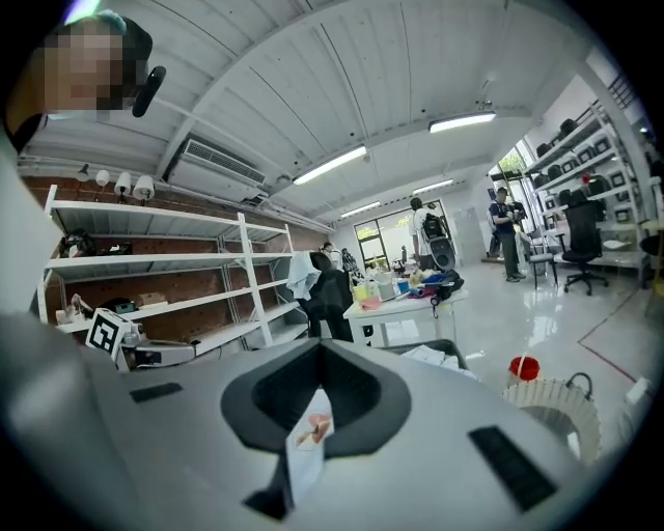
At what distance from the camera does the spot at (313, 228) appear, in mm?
Around 5021 mm.
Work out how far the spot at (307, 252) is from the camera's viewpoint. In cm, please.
Around 115.1 cm.
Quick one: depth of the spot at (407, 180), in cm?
Around 344.1 cm.
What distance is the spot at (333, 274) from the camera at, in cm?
Around 107.9 cm.
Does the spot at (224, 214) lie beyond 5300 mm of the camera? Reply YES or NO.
NO.
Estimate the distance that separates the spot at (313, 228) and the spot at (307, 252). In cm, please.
Around 402.4 cm.
